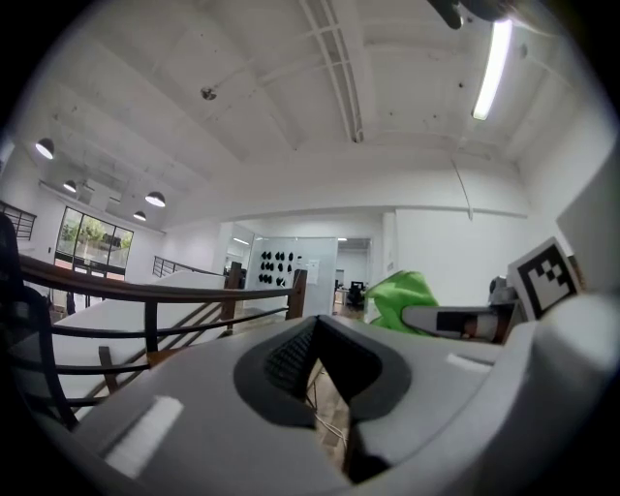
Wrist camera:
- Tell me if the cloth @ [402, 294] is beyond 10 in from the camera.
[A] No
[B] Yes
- A
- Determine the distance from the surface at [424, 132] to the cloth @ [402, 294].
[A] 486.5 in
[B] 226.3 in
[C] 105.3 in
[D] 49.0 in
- C
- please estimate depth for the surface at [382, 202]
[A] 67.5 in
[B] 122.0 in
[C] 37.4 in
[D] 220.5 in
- A
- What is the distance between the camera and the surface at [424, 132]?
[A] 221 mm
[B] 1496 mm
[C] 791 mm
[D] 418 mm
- B
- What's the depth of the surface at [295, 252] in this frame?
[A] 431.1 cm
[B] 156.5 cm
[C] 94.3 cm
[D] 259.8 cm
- A
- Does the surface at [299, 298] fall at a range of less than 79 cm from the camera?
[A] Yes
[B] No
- B
